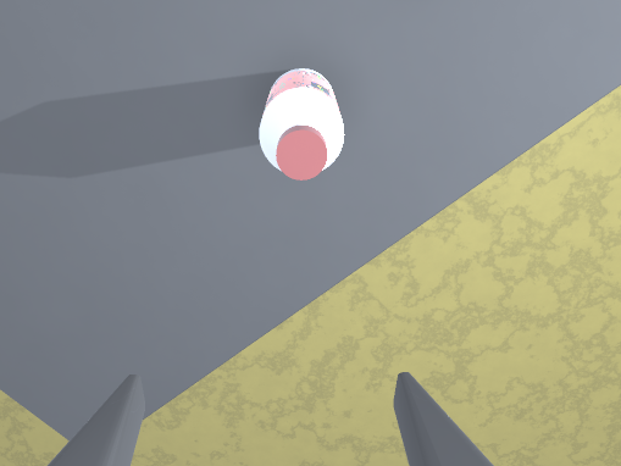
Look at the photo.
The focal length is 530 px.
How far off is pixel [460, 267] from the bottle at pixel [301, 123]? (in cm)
Just about 126.1 cm.
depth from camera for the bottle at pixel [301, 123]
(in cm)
Maybe 32.3 cm.
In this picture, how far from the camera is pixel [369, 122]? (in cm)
The camera is 46.4 cm from pixel [369, 122].
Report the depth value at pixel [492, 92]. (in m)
Approximately 0.455 m.
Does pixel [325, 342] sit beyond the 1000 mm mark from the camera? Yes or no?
yes
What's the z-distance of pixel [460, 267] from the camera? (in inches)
That's 59.1 in.
